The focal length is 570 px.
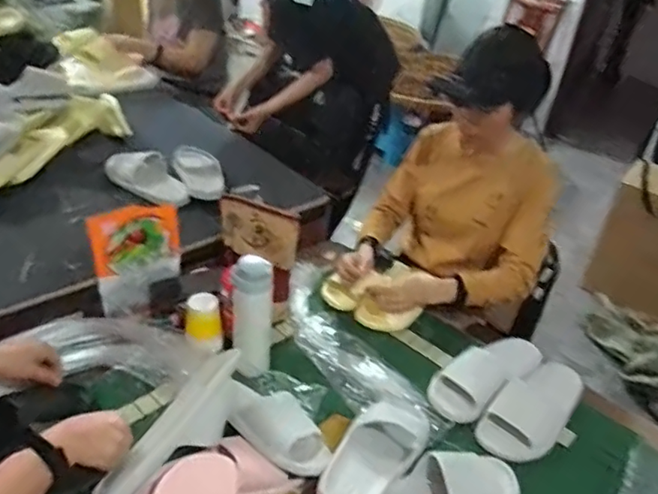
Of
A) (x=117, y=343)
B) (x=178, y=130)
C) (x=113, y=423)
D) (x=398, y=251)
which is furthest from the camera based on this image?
(x=178, y=130)

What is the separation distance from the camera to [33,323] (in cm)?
99.6

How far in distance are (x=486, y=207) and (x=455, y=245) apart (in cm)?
11.1

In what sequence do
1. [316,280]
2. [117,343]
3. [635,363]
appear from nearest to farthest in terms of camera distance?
[117,343]
[316,280]
[635,363]

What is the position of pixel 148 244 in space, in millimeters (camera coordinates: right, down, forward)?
(-338, -5, 1057)

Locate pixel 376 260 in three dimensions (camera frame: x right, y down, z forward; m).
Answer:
(0.100, 0.029, 1.201)

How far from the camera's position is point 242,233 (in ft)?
3.55

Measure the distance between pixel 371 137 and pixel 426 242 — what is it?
1.985ft

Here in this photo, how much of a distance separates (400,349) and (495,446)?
0.944 ft

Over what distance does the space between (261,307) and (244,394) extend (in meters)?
0.16

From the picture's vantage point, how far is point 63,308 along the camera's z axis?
1018 millimetres

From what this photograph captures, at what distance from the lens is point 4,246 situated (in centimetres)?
131.3

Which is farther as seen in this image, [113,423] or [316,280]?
[316,280]

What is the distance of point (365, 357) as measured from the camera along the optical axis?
102.7 cm

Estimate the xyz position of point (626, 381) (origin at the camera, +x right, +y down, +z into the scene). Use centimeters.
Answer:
(91.2, 41.4, 173.7)

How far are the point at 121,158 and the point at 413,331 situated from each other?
0.78 meters

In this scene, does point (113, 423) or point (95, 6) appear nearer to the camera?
point (113, 423)

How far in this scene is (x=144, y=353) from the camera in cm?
100.5

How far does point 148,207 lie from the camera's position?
1033 millimetres

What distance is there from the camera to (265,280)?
0.91 m

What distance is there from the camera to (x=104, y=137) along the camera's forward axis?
147.9 cm

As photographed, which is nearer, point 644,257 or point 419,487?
point 419,487

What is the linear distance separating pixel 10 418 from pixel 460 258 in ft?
3.01
